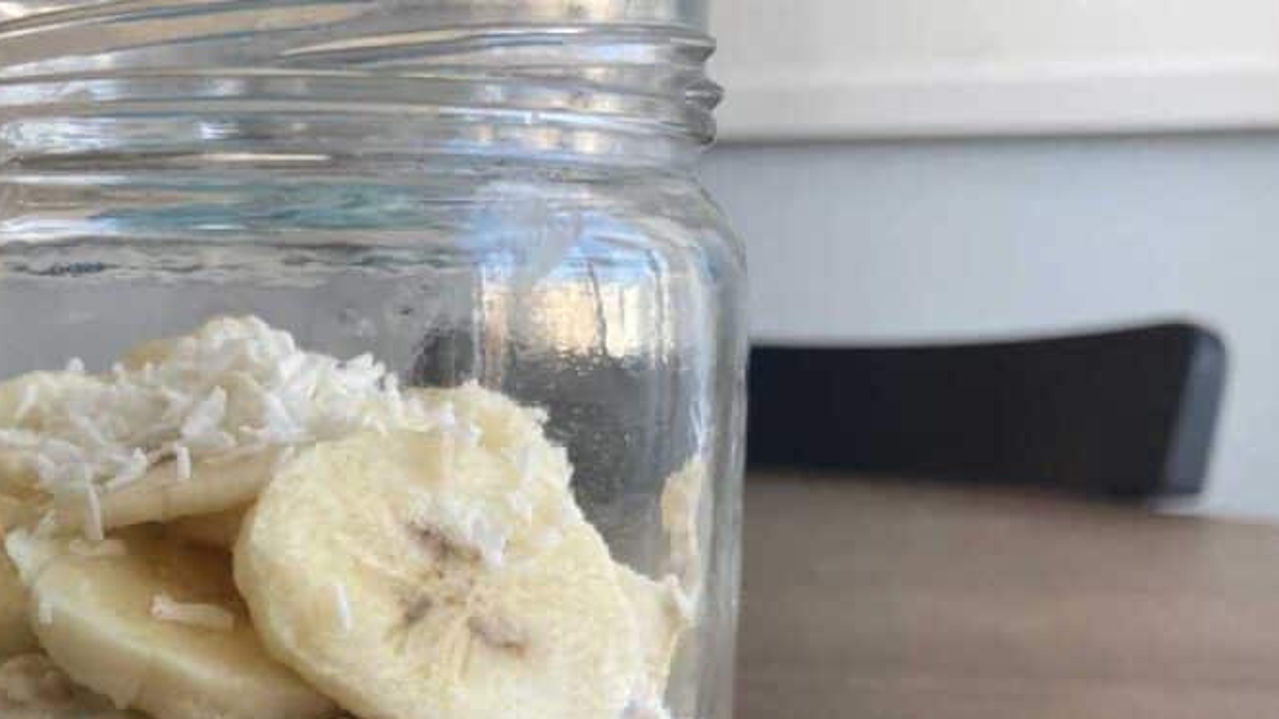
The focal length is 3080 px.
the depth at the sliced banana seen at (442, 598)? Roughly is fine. 25 centimeters
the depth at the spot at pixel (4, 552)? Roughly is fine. 26 centimeters
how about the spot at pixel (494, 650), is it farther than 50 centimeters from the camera no
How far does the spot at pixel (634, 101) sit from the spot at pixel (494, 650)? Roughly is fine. 5 centimeters
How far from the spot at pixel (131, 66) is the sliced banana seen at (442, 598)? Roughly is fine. 5 centimeters
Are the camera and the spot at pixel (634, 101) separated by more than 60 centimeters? no
